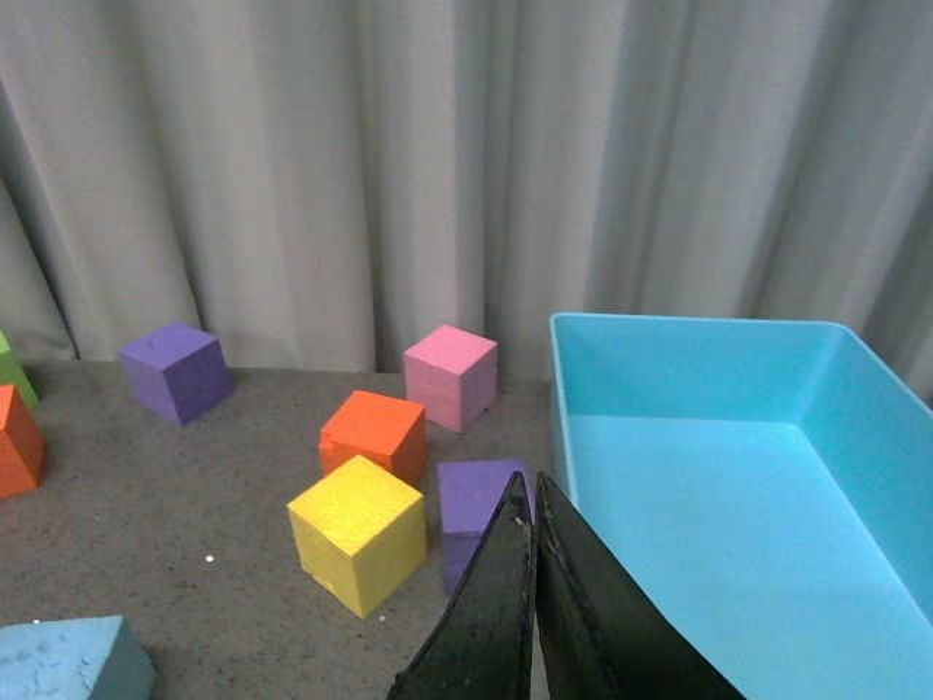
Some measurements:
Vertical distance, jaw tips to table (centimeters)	25.5
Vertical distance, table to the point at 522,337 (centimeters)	2.2
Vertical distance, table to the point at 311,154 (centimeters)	21.4
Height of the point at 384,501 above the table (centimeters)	6.6
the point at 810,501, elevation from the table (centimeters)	0.0
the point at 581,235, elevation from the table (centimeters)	14.4
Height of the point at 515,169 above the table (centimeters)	19.2
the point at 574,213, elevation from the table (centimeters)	16.2
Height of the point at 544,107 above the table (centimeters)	24.7
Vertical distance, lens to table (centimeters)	32.7
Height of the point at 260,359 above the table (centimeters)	0.0
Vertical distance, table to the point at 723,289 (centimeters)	9.7
